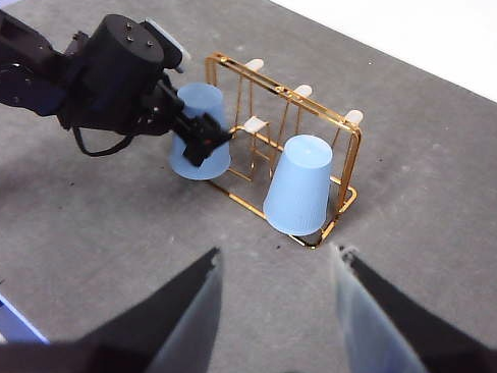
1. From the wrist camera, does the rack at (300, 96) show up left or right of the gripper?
Right.
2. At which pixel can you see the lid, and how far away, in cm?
No lid in this image.
